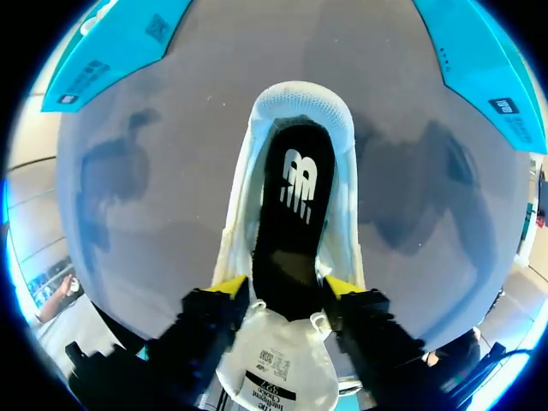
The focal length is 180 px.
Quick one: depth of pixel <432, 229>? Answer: I'd estimate 7.5 inches.
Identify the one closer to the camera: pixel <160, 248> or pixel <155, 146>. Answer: That would be pixel <155, 146>.
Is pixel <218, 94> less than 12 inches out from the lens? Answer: Yes
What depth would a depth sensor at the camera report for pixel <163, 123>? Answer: Depth: 6.6 inches.
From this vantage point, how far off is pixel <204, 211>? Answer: Roughly 7.6 inches from the viewpoint.
